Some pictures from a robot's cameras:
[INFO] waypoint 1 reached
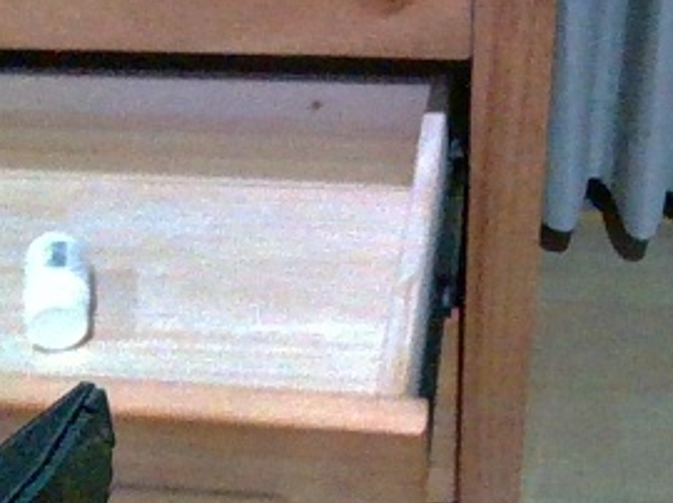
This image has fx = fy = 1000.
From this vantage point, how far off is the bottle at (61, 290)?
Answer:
16.3in.
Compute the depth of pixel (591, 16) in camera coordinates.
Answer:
36.1in.
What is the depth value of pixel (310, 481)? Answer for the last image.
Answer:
11.9in.
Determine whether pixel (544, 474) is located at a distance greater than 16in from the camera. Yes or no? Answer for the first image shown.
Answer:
Yes.
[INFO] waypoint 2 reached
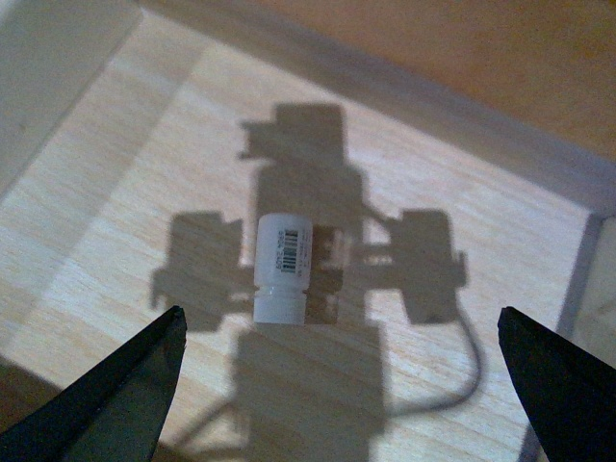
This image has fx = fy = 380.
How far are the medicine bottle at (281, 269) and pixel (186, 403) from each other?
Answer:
3.4in.
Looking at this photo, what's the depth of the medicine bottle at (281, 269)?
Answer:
7.7in.
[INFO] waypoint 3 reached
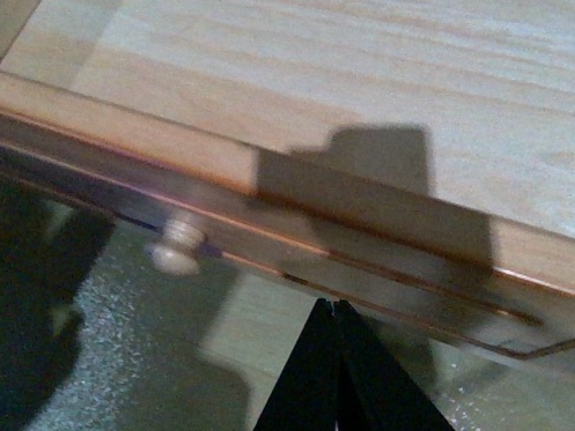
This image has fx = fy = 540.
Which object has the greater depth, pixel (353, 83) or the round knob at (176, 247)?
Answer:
Pixel (353, 83).
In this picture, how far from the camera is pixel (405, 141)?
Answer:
10.3in.
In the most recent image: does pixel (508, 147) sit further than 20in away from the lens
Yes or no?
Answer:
No.
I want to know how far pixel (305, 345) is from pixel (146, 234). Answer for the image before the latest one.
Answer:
4.4in.
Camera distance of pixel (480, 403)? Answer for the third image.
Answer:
22.4in.
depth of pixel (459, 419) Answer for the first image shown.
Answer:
23.2in.
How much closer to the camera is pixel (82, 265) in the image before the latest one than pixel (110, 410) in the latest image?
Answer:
14.5in.
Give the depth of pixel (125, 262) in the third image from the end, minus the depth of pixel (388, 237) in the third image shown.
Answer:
12.7in.
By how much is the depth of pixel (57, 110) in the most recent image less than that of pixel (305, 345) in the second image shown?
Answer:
1.5in.
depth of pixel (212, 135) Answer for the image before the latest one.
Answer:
9.5in.
